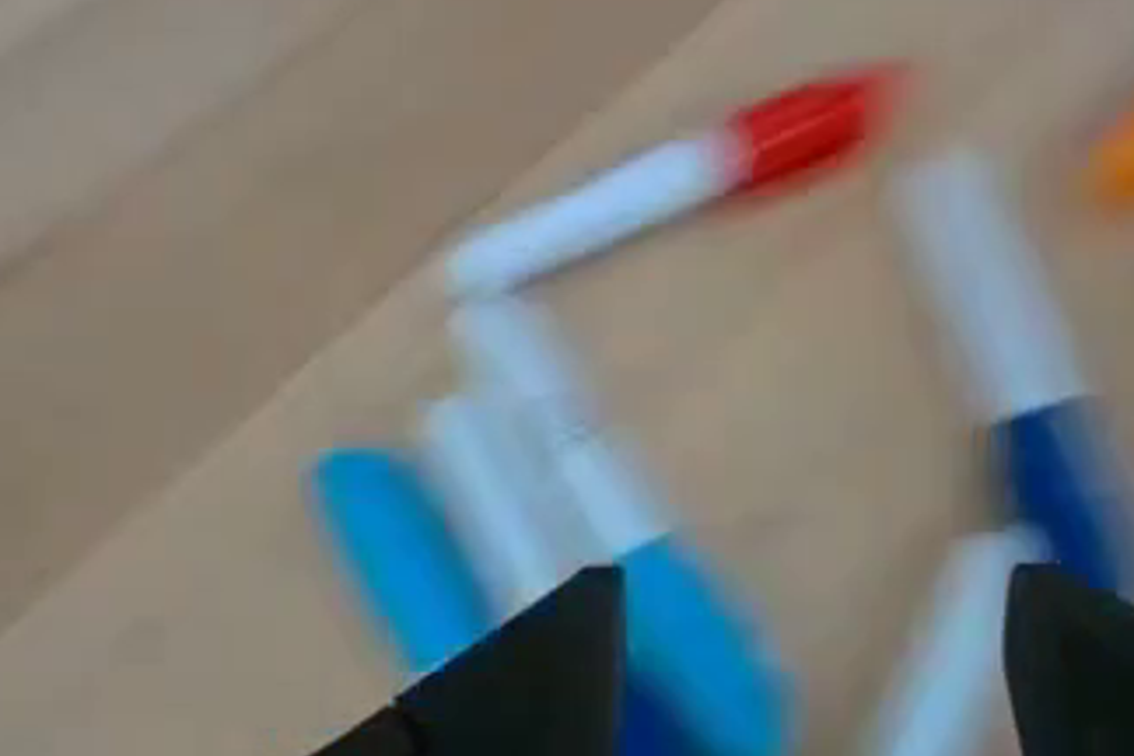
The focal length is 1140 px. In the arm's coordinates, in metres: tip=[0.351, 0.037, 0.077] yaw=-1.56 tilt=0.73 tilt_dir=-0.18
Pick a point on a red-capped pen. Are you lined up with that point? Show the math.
Red-capped pen: at (670, 169)
Where the gripper would land if lowered straight down: (668, 704)
Error right in the picture ≈ -0.001 m
Error up in the picture ≈ 0.093 m
Picture right, in the arm's axes = (cos(yaw), sin(yaw)) = (cos(-1.56), sin(-1.56)) = (0.011, -1.000)
Picture up, in the arm's axes = (-sin(yaw), cos(yaw)) = (1.000, 0.011)
Move = error right · picture right + error up · picture up = -0.001 · (0.011, -1.000) + 0.093 · (1.000, 0.011) = (0.093, 0.002) m
New position = tip + move = (0.351, 0.037) + (0.093, 0.002) = (0.444, 0.039) m
Distance to move = √(0.093² + 0.002²) = 0.093 m
Lined up (within 0.02 m)? 0.093 ≥ 0.02, so no
